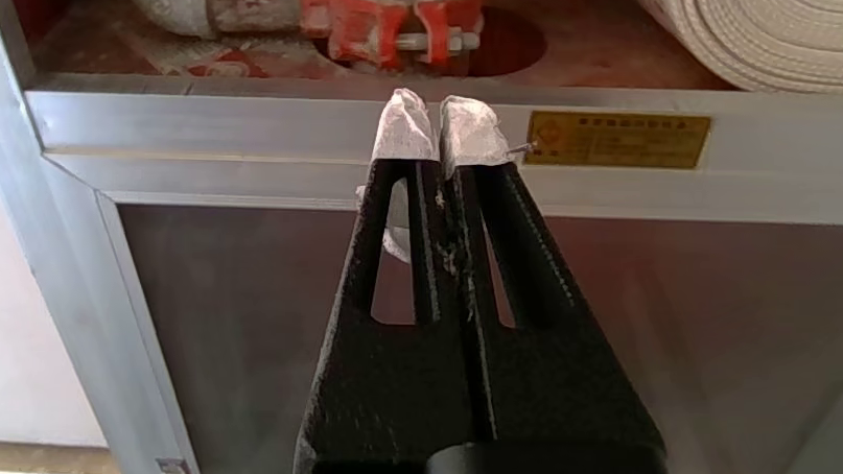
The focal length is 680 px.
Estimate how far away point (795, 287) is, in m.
0.41
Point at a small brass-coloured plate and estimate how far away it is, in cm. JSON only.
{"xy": [578, 139], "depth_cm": 35.4}
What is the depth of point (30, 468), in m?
1.01
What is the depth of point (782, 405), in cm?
48.8
